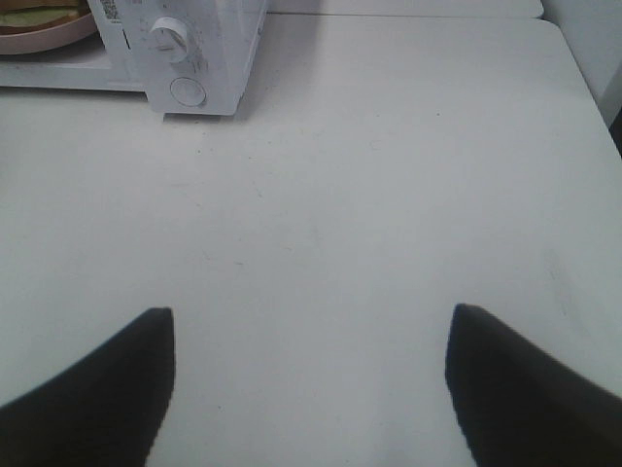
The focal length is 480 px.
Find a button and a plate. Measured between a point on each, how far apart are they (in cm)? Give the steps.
Button: at (187, 90), depth: about 50.6 cm
Plate: at (44, 37), depth: about 51.7 cm
Offset in the image plane: about 16.3 cm
Depth offset = 51.7 - 50.6 = 1.1 cm
Straight-line distance = sqrt(offset in the image plane^2 + depth offset^2) = sqrt(16.3^2 + 1.1^2) = 16.3 cm
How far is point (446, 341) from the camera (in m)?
0.376
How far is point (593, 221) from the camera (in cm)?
45.1
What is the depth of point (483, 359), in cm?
10.0
